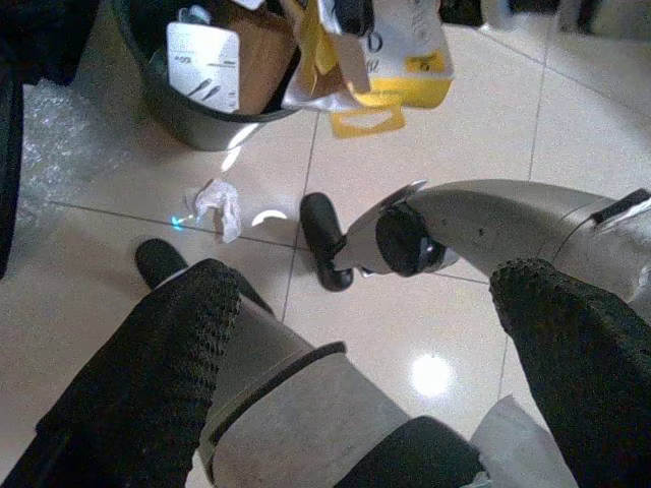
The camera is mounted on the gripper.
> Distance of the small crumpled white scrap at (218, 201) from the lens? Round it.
64 centimetres
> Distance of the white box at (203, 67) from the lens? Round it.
52 centimetres
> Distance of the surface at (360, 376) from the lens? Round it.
18 centimetres
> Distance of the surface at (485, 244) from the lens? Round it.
32 centimetres
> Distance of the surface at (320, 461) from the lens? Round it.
14 centimetres
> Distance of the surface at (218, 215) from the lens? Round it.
65 centimetres
